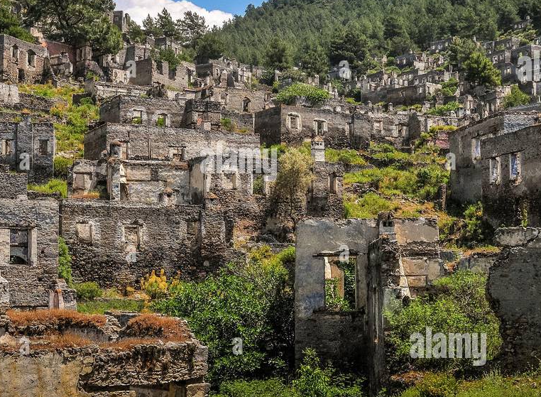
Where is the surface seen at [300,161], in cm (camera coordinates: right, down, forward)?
(148, -181, 4691)

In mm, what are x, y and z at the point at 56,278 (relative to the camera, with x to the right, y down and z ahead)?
(-8074, 3026, 35822)

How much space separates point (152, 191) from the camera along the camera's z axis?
145 feet

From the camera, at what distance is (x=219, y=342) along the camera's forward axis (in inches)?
1165

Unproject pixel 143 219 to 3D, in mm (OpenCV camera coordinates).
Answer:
(-5382, 899, 40220)

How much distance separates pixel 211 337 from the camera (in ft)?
97.7

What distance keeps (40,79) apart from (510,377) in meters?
53.8

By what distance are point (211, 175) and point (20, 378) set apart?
31.9m

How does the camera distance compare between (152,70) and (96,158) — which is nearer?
(96,158)

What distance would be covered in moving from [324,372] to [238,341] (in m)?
3.58

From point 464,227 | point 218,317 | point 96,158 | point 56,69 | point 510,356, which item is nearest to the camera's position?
point 510,356

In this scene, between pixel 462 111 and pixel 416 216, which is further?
pixel 462 111

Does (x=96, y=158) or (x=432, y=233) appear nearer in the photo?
(x=432, y=233)

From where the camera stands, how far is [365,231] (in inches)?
1164

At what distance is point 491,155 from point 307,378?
61.9 ft

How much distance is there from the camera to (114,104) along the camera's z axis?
54.6 metres

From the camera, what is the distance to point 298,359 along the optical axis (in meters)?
28.2

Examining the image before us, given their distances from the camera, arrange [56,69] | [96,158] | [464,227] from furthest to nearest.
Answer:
[56,69] > [96,158] > [464,227]

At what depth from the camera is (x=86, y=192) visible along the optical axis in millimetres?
43897

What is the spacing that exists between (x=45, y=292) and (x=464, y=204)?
21070mm

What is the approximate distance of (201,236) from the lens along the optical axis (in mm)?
40960

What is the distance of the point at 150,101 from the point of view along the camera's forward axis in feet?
182

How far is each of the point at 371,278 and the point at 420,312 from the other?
11.2 ft
